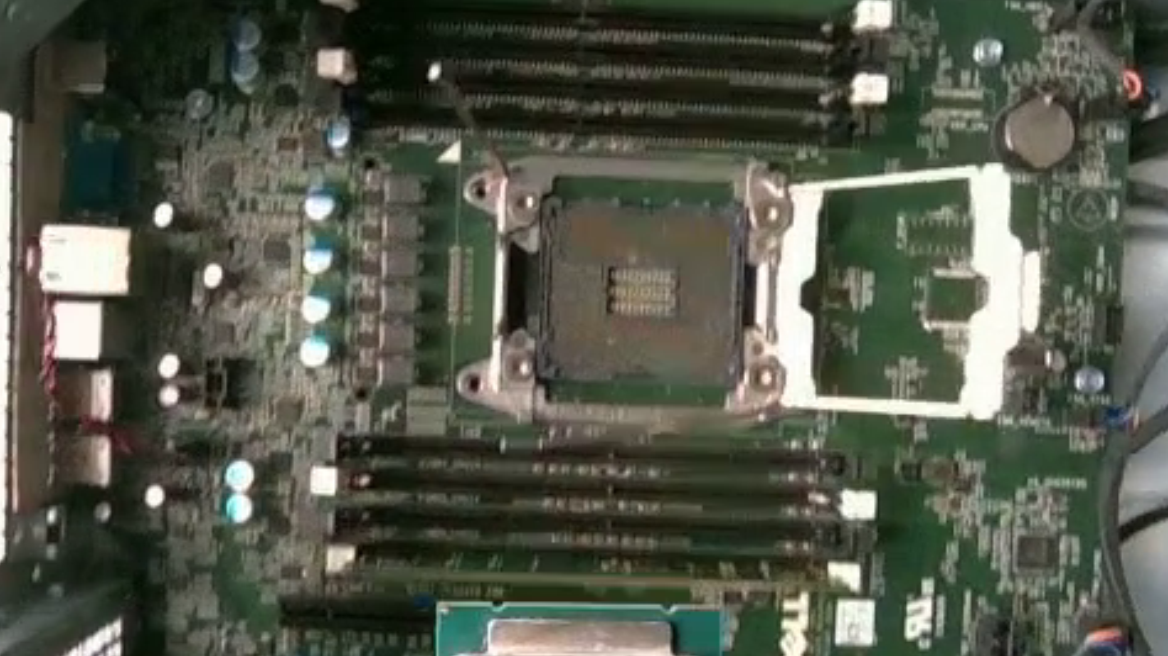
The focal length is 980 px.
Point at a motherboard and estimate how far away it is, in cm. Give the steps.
Location: (563, 289)
Edge pixels: (133, 367), (1104, 427)
Size in pixels = √((1104 − 133)² + (427 − 367)²) = 973 px
Real size ≈ 28.6 cm
Depth = focal length × real size ÷ size in pixels = 980 × 28.6 ÷ 973 = 28.8 cm
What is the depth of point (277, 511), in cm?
28.6
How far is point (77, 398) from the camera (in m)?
0.269
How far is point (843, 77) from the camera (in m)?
0.278
